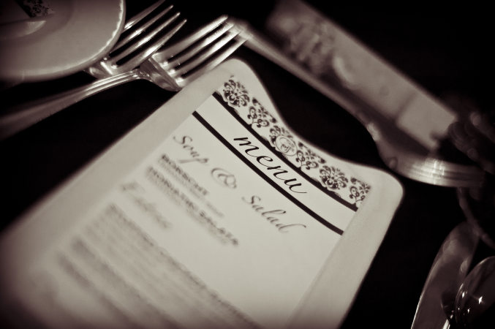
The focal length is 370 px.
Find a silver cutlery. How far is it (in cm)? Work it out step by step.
Pixel: (376, 126)
Endpoints: (237, 23), (479, 185)
Span in the image = √((479 − 237)² + (185 − 23)²) = 291 px
Real span ≈ 17.1 cm
Depth = focal length × real span ÷ span in the image = 370 × 17.1 ÷ 291 = 21.7 cm
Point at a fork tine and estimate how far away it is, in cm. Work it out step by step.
Pixel: (191, 39)
Endpoints: (159, 59), (227, 16)
Span in the image = √((227 − 159)² + (59 − 16)²) = 80 px
Real span ≈ 4.7 cm
Depth = focal length × real span ÷ span in the image = 370 × 4.7 ÷ 80 = 21.7 cm
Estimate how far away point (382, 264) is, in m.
0.181
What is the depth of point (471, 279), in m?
0.181
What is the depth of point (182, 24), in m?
0.223
